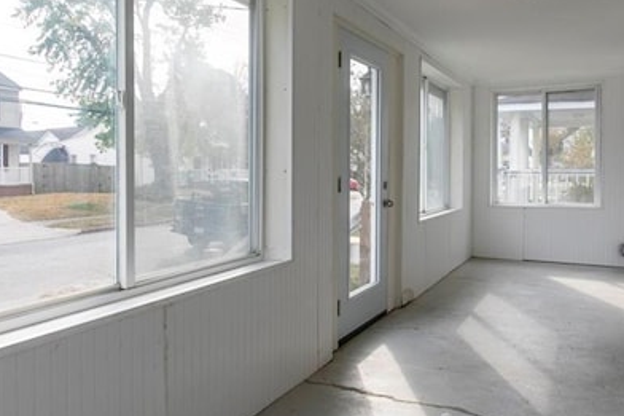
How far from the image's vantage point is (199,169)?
2.45m

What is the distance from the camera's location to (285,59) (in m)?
2.81

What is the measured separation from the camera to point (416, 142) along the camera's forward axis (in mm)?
4697

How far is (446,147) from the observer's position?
6.30 meters

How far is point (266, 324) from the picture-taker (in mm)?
2709

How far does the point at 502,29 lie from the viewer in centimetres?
438

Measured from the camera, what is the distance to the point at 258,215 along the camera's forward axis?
9.46 ft

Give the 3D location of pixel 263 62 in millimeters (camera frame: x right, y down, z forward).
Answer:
(-268, -798, 2844)

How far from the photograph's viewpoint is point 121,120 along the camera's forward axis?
1972 mm

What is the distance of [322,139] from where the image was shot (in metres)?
3.16

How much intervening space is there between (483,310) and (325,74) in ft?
8.38

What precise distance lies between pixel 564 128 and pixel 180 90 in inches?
222

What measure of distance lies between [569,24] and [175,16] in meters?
3.39

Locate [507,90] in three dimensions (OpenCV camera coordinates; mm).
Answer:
(2496, -1521, 6743)

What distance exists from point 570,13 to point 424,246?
92.0 inches

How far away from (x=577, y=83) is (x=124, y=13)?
6.01m

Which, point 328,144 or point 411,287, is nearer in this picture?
point 328,144

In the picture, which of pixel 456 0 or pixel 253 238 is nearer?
pixel 253 238

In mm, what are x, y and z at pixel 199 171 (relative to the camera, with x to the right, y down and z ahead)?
(-526, -174, 2444)

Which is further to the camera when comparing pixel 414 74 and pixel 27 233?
pixel 414 74

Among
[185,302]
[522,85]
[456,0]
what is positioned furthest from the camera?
[522,85]

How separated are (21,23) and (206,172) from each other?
104 cm

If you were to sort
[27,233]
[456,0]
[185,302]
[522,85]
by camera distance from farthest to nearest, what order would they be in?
[522,85] → [456,0] → [185,302] → [27,233]
